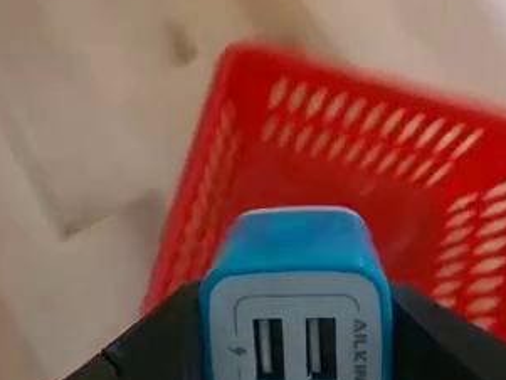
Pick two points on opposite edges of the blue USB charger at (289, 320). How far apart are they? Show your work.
Real size: about 3.1 cm
Opposite edges: (200, 320), (392, 320)
Size in the image = 392 - 200 = 192 px
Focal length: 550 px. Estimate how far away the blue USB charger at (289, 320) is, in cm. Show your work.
Distance from the camera = focal length * real size / size in the image = 550 * 3.1 / 192 = 8.9 cm
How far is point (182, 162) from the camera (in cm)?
23.4
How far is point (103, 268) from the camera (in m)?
0.223
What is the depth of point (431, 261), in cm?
22.4
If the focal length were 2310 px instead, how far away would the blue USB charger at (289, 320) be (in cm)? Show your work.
Distance from the camera = focal length * real size / size in the image = 2310 * 3.1 / 192 = 37.3 cm
